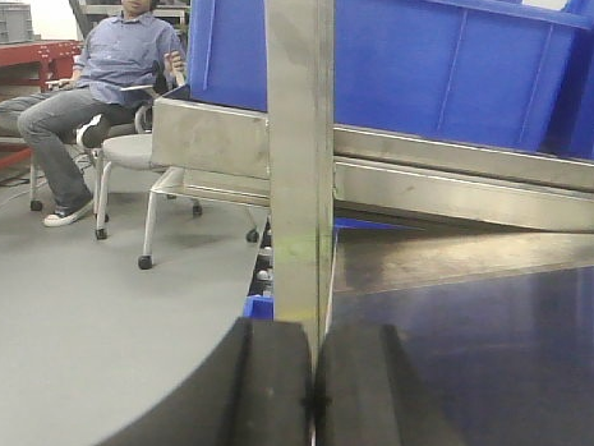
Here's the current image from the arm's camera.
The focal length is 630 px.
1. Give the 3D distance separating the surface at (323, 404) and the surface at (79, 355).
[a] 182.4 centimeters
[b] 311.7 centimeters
a
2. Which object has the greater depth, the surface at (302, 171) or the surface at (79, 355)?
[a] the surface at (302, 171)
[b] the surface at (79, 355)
b
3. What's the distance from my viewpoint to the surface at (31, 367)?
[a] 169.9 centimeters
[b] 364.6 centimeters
a
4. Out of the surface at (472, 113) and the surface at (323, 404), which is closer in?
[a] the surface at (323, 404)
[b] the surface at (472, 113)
a
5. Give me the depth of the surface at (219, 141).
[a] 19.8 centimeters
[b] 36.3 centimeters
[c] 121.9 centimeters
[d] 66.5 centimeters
d
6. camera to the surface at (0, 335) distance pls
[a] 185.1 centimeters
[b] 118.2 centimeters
a
